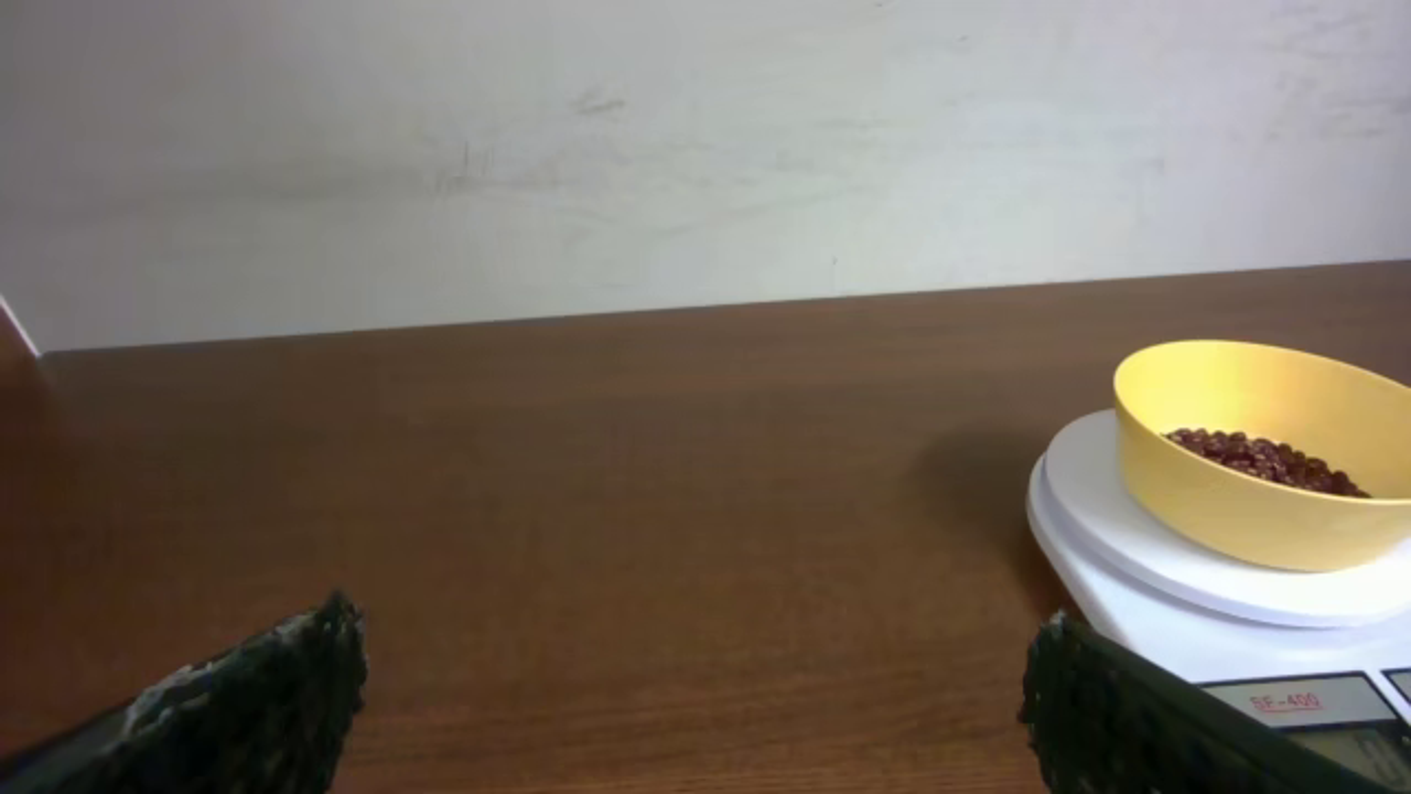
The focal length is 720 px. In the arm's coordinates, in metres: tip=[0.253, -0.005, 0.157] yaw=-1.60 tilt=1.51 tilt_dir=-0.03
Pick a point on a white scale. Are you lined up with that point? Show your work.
White scale: pixel (1286, 640)
Where the gripper would land if it went straight down: below the image
Offset right in the image ≈ 0.207 m
Offset up in the image ≈ 0.118 m
Image right, in the arm's axes = (cos(yaw), sin(yaw)) = (cos(-1.60), sin(-1.60)) = (-0.029, -1.000)
Image up, in the arm's axes = (-sin(yaw), cos(yaw)) = (1.000, -0.029)
Move = offset right * image right + offset up * image up = 0.207 * (-0.029, -1.000) + 0.118 * (1.000, -0.029) = (0.112, -0.210) m
Goal = tip + move = (0.253, -0.005) + (0.112, -0.210) = (0.365, -0.215) m
Distance to move = sqrt(0.112^2 + (-0.210)^2) = 0.238 m
Lined up (within 0.02 m)? 0.238 >= 0.02, so no
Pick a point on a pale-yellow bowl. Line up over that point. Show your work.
Pale-yellow bowl: pixel (1286, 395)
Where the gripper would land if it went straight down: below the image
Offset right in the image ≈ 0.261 m
Offset up in the image ≈ 0.218 m
Image right, in the arm's axes = (cos(yaw), sin(yaw)) = (cos(-1.60), sin(-1.60)) = (-0.029, -1.000)
Image up, in the arm's axes = (-sin(yaw), cos(yaw)) = (1.000, -0.029)
Move = offset right * image right + offset up * image up = 0.261 * (-0.029, -1.000) + 0.218 * (1.000, -0.029) = (0.210, -0.267) m
Goal = tip + move = (0.253, -0.005) + (0.210, -0.267) = (0.463, -0.272) m
Distance to move = sqrt(0.210^2 + (-0.267)^2) = 0.340 m
Lined up to begin with (within 0.02 m)? 0.340 >= 0.02, so no
